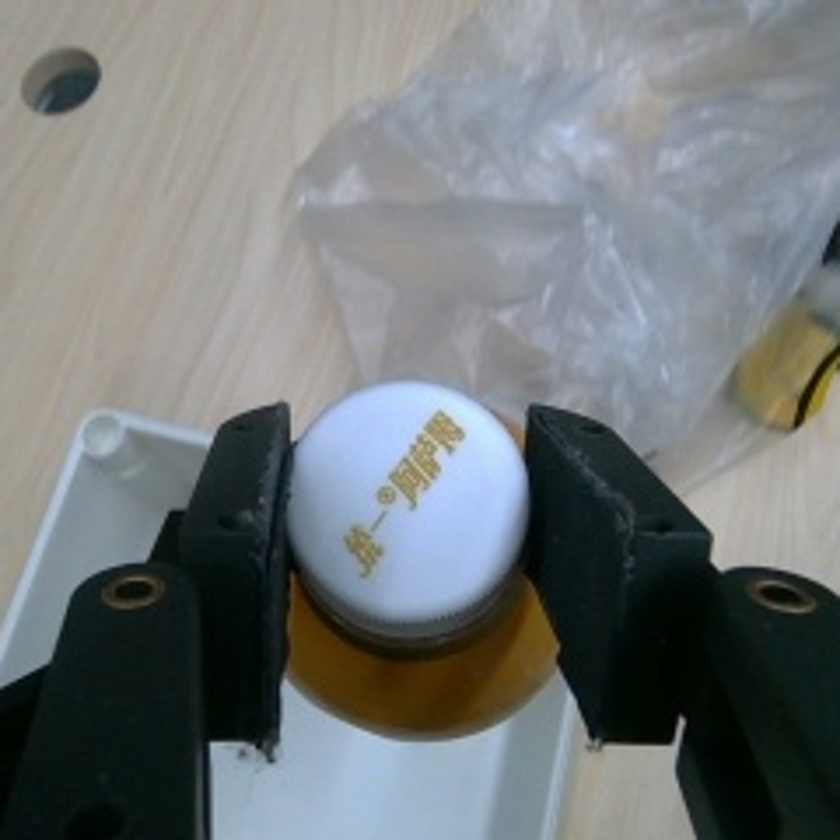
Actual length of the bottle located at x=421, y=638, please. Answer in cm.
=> around 4.9cm
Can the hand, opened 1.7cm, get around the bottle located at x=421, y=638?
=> no
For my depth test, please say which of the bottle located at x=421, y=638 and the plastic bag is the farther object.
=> the plastic bag
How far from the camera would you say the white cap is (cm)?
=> around 9.2cm
